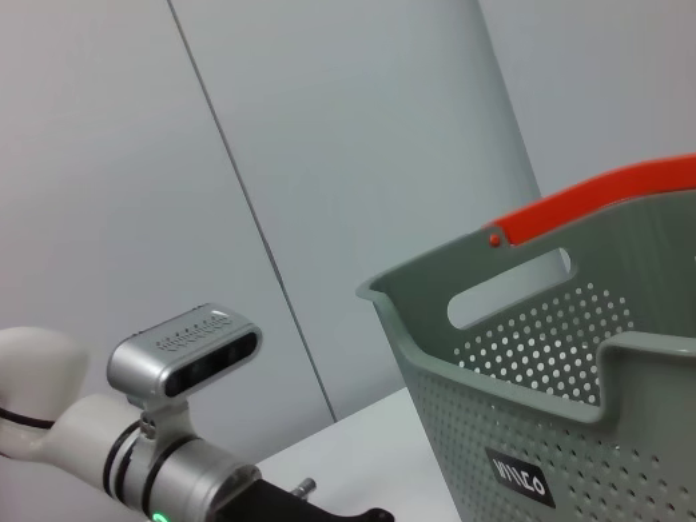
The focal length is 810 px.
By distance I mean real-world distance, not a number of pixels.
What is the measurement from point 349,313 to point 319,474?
0.216 meters

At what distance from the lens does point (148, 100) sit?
0.856 m

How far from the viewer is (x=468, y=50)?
0.955 meters

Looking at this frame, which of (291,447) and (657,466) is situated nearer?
(657,466)

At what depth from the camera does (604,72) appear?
0.737m

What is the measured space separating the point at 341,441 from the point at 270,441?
115 mm

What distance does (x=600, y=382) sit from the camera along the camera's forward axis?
30.1 cm

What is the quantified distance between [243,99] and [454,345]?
0.421 metres

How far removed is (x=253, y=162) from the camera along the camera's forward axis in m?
0.894

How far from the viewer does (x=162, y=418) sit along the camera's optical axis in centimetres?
52.3

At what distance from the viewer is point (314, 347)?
36.73 inches

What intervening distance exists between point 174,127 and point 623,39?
1.502ft

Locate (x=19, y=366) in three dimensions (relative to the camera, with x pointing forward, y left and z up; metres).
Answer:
(0.585, 0.232, -0.075)

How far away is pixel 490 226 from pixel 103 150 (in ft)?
1.453

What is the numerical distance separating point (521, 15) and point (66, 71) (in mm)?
467

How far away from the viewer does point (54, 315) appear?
84.5cm

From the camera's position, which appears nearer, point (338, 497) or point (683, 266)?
point (683, 266)

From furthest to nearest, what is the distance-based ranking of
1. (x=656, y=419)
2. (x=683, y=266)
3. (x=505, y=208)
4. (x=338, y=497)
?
(x=505, y=208)
(x=338, y=497)
(x=683, y=266)
(x=656, y=419)

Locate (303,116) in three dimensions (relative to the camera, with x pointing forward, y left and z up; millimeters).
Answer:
(907, 49, 162)

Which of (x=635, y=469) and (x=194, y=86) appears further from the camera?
(x=194, y=86)

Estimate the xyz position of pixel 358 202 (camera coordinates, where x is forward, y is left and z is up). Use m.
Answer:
(0.934, -0.012, 0.068)

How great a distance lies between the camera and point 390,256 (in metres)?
0.951

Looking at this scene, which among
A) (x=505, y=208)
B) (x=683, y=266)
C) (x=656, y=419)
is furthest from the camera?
(x=505, y=208)
